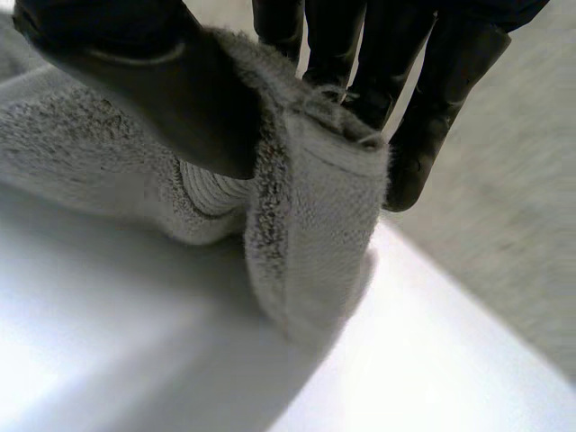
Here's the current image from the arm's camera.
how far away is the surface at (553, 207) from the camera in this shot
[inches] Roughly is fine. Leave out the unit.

22

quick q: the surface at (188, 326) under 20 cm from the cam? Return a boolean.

false

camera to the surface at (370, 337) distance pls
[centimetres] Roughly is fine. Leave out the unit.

46

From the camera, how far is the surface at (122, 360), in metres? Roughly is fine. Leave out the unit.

0.31

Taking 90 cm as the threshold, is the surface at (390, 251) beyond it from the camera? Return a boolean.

false

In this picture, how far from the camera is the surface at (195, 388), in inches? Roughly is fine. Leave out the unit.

13

